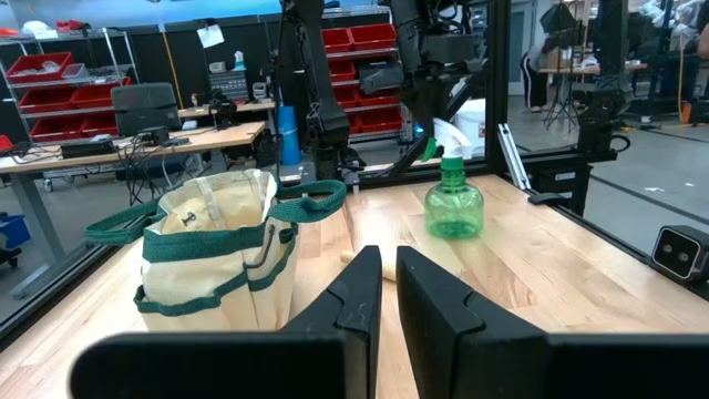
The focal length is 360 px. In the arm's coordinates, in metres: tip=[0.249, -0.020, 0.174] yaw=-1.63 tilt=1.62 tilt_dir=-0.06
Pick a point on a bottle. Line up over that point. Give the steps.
Bottle: at (454, 205)
Going straight down, the gripper lands: below the image
Gap right in the image ≈ 0.114 m
Gap up in the image ≈ 0.376 m
Image right, in the arm's axes = (cos(yaw), sin(yaw)) = (cos(-1.63), sin(-1.63)) = (-0.059, -0.998)
Image up, in the arm's axes = (-sin(yaw), cos(yaw)) = (0.998, -0.059)
Move = gap right · image right + gap up · image up = 0.114 · (-0.059, -0.998) + 0.376 · (0.998, -0.059) = (0.369, -0.136) m
New position = tip + move = (0.249, -0.020) + (0.369, -0.136) = (0.618, -0.156) m
Distance to move = √(0.369² + (-0.136)²) = 0.393 m
Lined up already (within 0.02 m)? 0.393 ≥ 0.02, so no
